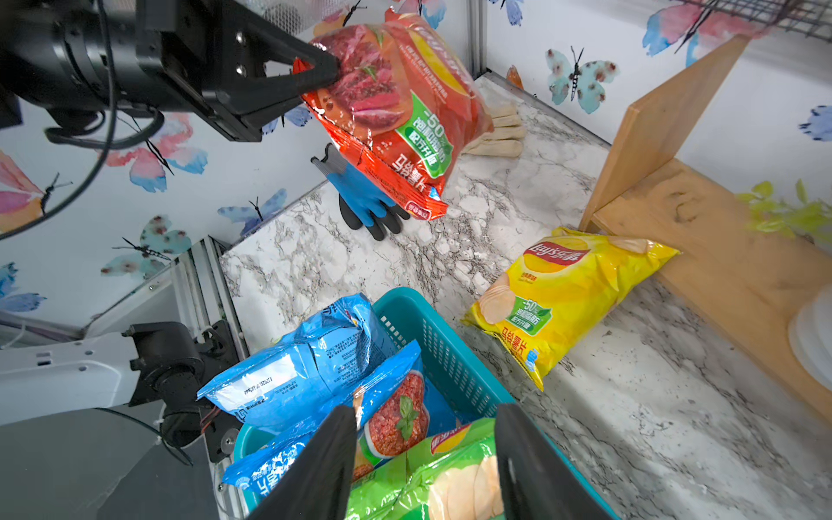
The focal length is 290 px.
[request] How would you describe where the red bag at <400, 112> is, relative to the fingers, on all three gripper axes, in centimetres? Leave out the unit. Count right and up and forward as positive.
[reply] (-1.6, 8.1, 18.2)
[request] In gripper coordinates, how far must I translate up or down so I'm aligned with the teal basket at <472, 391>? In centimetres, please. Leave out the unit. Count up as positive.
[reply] -19.4
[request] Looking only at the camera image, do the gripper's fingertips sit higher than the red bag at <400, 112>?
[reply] no
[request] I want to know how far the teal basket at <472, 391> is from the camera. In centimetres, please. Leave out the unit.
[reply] 34.0
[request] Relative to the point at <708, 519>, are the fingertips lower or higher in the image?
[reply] higher
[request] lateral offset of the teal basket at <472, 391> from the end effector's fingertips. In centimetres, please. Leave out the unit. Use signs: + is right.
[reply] 6.2
